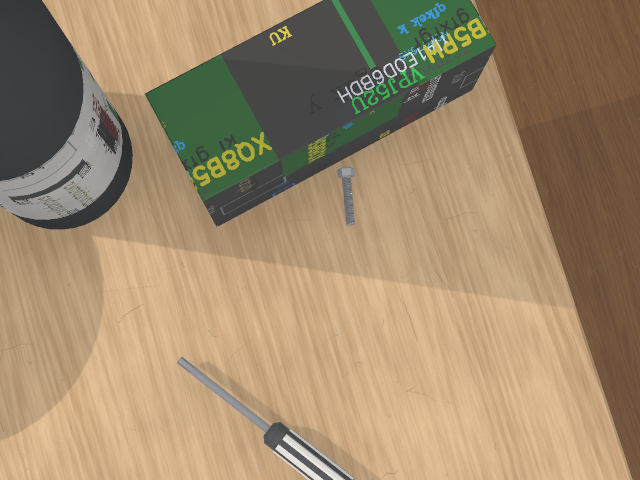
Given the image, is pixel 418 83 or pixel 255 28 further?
pixel 255 28

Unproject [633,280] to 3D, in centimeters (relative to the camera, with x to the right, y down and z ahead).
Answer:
(40.0, 5.2, 146.3)

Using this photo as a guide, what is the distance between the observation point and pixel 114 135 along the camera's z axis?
633mm

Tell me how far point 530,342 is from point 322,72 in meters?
0.209

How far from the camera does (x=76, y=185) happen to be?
1.987ft

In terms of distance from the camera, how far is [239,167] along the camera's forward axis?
0.604m

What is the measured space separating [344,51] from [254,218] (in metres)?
0.131

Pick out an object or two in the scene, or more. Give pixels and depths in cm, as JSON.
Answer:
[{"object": "bolt", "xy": [347, 193], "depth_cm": 69.1}]

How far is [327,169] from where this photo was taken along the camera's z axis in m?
0.700

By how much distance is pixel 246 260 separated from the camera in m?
0.692

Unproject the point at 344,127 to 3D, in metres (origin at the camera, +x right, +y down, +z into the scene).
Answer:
(0.013, -0.060, 0.612)

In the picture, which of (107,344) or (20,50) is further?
(107,344)

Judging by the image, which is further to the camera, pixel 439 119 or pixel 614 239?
pixel 614 239

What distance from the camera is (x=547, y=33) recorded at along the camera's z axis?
59.29 inches

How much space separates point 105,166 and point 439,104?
205mm

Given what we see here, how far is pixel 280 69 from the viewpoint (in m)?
0.611

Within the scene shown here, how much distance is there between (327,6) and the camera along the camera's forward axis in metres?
0.616

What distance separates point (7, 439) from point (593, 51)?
105.5 cm
